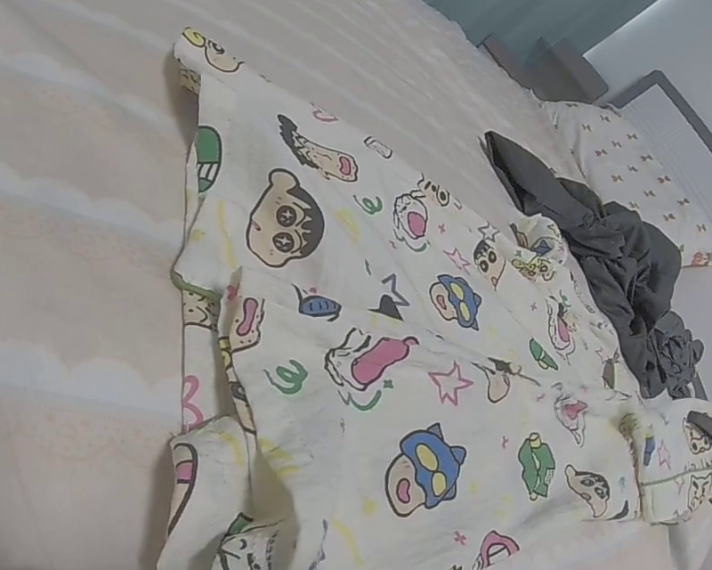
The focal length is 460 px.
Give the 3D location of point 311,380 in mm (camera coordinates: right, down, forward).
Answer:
(-17, 37, 178)

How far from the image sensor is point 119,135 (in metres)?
0.203

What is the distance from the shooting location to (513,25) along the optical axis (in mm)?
1776

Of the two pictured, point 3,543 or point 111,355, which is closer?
point 3,543

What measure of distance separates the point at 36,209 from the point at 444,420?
8.15 inches

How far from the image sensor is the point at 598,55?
5.984 feet

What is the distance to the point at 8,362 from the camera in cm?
11.4

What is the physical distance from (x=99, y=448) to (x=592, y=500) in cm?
34.6

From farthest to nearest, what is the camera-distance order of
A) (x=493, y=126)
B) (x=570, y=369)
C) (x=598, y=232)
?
(x=493, y=126) > (x=598, y=232) > (x=570, y=369)

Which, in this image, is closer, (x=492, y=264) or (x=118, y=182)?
(x=118, y=182)

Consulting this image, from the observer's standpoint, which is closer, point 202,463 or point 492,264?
point 202,463

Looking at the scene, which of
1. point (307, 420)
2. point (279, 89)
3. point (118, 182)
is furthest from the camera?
point (279, 89)

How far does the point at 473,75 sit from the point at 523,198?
489 mm

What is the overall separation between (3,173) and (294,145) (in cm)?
17.3

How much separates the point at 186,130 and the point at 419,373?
17.8 cm

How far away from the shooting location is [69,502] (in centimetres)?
10.4

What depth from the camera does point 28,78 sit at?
18.2 cm

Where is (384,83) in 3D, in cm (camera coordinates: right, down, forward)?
(3.6, -22.6, 51.2)

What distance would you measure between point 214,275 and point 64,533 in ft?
0.380

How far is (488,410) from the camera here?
10.28 inches

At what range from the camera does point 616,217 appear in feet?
2.250

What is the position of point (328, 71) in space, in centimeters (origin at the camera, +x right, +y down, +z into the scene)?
(-2.1, -19.8, 41.9)

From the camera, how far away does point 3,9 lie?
19.3 centimetres
